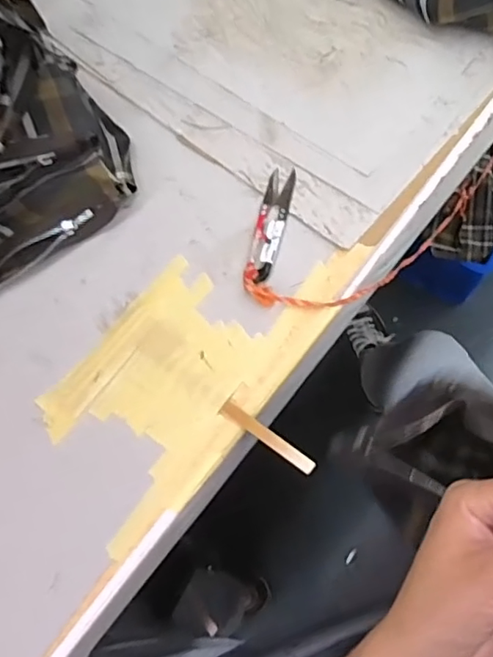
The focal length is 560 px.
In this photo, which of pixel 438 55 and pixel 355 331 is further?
pixel 355 331

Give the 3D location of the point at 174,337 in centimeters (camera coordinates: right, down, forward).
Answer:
(-5.0, 0.7, 44.5)

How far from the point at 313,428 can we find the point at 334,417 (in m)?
0.045

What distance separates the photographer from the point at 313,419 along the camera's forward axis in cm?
104.6

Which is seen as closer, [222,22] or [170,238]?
[170,238]

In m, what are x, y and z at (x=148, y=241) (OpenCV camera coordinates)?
(-0.075, -0.070, 0.479)

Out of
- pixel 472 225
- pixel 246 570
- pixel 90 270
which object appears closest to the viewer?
pixel 90 270

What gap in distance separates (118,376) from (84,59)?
30.9 centimetres

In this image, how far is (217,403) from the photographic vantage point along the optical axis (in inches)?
16.50

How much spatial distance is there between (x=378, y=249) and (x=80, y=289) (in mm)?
239

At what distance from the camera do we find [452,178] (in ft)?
1.505

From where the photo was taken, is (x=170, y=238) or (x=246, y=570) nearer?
(x=170, y=238)

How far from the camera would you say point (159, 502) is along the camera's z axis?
0.405m

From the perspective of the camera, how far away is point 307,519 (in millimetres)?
1037

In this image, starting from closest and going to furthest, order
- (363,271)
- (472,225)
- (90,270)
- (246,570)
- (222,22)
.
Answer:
(363,271)
(90,270)
(222,22)
(472,225)
(246,570)

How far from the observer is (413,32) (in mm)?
502

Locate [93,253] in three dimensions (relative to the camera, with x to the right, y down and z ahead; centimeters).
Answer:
(-11.8, -6.1, 48.5)

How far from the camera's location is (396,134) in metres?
0.471

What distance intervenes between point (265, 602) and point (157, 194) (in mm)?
778

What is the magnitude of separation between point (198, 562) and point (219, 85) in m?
0.530

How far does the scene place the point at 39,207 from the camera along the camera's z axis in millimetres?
477

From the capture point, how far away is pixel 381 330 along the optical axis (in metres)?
1.104

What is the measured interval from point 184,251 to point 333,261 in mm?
121
